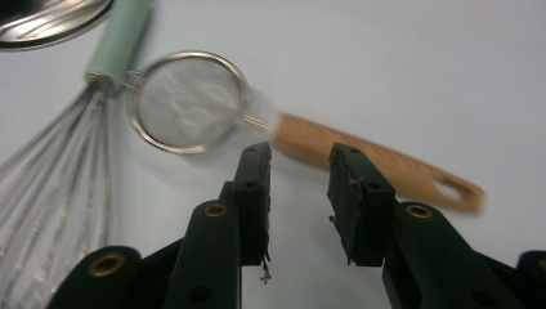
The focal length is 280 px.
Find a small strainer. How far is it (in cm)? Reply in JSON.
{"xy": [187, 102], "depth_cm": 19.6}
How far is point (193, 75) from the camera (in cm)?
19.8
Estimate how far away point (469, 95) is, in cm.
19.9
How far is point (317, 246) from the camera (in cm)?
15.1
